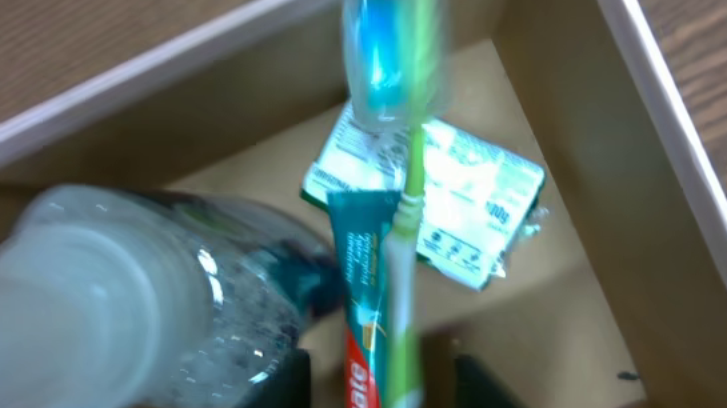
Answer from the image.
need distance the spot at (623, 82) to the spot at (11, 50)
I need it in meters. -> 0.282 m
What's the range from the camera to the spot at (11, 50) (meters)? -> 0.233 m
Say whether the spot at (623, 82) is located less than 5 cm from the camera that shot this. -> nope
